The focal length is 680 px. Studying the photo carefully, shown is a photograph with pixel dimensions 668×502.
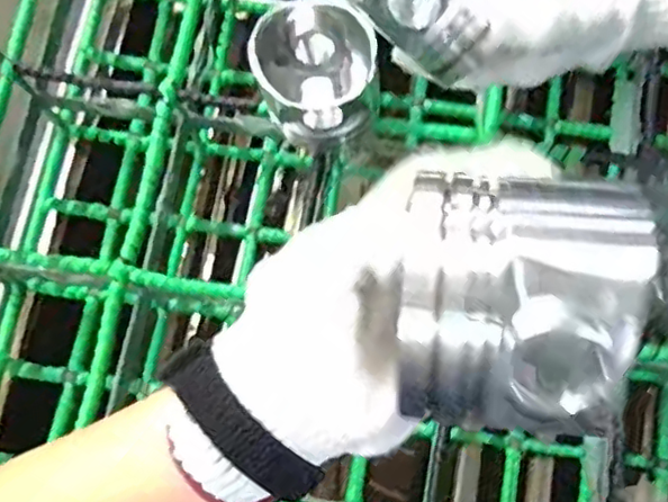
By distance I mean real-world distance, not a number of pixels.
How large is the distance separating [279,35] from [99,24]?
0.282 meters

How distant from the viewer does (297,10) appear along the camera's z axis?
0.525 m

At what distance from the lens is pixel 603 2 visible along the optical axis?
367 millimetres

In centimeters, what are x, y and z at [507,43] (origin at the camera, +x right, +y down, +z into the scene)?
(9.5, -11.0, 37.3)

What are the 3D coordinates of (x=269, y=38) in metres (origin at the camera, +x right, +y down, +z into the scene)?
(-0.044, -0.153, 0.535)

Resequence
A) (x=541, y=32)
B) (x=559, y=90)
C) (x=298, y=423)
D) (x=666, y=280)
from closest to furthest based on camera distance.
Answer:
(x=298, y=423), (x=541, y=32), (x=666, y=280), (x=559, y=90)

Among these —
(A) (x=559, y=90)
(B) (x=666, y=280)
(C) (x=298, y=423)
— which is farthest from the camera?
(A) (x=559, y=90)

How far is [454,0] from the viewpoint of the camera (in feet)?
1.225

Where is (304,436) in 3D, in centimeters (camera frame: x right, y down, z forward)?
(-1.1, 7.1, 25.7)

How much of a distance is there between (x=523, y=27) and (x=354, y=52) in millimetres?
204

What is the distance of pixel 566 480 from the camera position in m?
0.551

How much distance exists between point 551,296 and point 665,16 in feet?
0.871

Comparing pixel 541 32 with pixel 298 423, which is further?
pixel 541 32

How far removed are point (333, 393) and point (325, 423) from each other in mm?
13

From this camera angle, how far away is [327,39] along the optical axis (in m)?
0.537

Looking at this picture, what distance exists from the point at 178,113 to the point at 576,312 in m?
0.484

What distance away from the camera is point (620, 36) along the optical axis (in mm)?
378

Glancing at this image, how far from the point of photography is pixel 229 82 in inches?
27.83

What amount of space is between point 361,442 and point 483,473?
0.336 meters

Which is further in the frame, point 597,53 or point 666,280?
point 666,280

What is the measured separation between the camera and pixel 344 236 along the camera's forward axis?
0.249 m

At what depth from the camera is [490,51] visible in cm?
38.0

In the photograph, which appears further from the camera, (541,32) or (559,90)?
(559,90)
